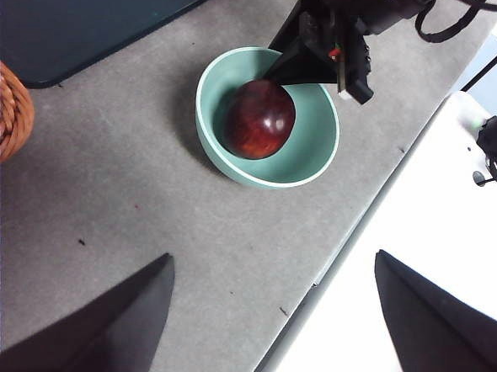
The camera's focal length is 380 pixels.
Question: how far forward must the claw go to be level with the teal bowl seen at (x=311, y=149)
[cm] Digits only.
Answer: 20.7

Question: Is the teal bowl seen at (x=311, y=149) located at the right of the gripper, in this picture?
Answer: yes

